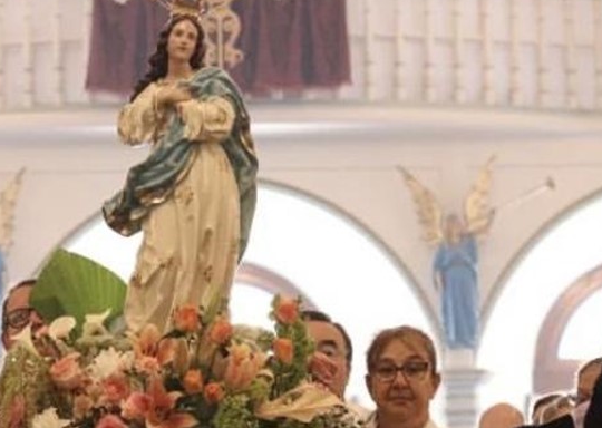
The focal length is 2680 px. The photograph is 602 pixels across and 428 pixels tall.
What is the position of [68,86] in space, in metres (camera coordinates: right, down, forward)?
(-1.86, -1.02, 21.43)

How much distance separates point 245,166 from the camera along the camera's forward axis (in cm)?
848

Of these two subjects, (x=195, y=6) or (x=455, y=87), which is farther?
(x=455, y=87)

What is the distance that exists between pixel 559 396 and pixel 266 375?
2306mm

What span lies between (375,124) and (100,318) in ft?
45.9

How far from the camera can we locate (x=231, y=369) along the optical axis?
24.1ft

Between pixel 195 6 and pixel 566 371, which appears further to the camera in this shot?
pixel 566 371

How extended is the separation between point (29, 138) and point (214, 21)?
1.89 m

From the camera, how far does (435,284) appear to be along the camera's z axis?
22.0 m

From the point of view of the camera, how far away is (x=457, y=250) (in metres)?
21.9

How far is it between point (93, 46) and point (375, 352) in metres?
13.7

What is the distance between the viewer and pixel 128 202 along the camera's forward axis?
27.6 feet

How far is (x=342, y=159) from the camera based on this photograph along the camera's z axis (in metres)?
22.2

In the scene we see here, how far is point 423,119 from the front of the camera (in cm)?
2163

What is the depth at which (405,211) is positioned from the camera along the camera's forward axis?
72.7 ft

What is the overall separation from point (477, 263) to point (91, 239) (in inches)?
126

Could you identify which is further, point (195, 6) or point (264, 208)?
point (264, 208)

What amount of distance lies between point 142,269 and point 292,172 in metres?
13.9

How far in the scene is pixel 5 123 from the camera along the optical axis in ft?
70.5

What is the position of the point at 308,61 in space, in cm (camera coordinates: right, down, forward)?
(6, -121, 2128)

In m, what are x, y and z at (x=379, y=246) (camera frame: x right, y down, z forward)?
(0.65, 0.27, 22.07)
